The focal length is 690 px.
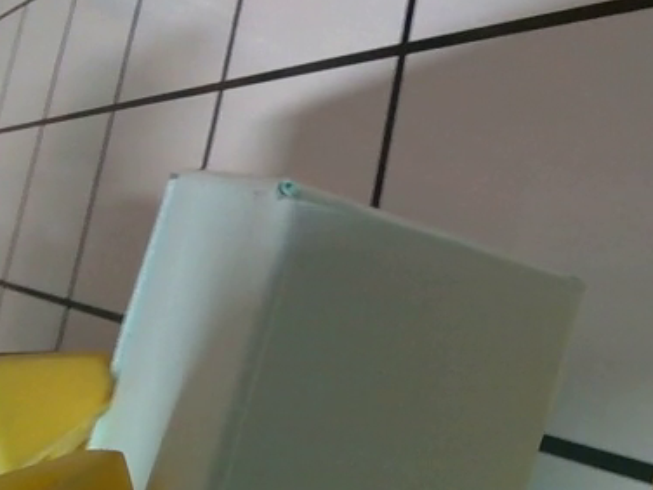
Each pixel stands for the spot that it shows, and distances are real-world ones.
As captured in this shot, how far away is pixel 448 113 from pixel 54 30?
0.355 metres

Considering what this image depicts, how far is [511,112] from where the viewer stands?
0.169 m

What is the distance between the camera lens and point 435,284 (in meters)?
0.093

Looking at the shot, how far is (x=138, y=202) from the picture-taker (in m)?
0.314

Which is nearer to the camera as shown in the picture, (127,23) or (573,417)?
(573,417)

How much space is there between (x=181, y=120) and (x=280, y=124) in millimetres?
73

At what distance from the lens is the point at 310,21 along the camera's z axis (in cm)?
24.3

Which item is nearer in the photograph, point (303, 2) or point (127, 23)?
point (303, 2)

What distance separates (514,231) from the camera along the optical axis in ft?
0.530

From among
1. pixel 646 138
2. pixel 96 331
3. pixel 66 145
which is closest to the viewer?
pixel 646 138

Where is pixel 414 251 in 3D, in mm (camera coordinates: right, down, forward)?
(12, 1, 90)

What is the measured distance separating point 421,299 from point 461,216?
0.284 feet

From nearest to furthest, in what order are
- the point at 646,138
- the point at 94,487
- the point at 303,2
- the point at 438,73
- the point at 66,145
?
the point at 94,487, the point at 646,138, the point at 438,73, the point at 303,2, the point at 66,145

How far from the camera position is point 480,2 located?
0.185 m

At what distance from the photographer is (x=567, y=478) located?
14.0cm

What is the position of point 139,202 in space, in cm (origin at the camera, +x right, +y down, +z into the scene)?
(-8.3, -1.9, 31.2)

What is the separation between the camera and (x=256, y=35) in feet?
0.877

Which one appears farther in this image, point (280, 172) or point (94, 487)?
point (280, 172)

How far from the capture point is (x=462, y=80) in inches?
7.23

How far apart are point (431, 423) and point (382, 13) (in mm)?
153

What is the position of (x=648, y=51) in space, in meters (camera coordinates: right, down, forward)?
(0.071, -0.043, 0.145)

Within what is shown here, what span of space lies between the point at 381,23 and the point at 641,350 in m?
0.129
